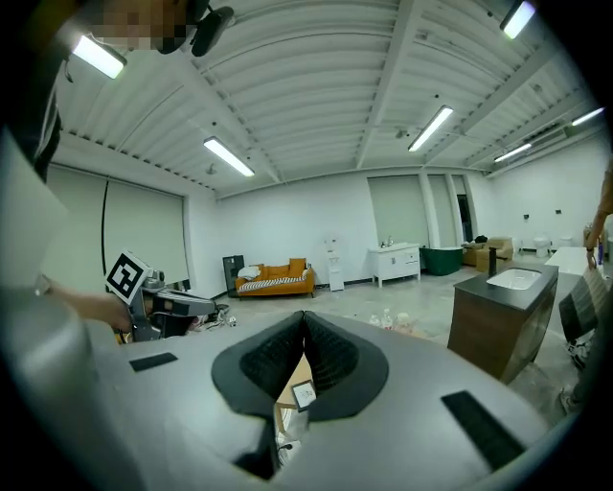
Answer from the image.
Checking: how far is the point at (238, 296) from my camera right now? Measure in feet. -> About 10.6 ft.
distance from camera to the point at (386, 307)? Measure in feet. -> About 6.3 ft.
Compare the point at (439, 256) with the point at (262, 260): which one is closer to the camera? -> The point at (439, 256).
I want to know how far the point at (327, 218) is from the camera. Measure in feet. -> About 11.0 ft.
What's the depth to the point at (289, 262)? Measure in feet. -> About 11.0 ft.
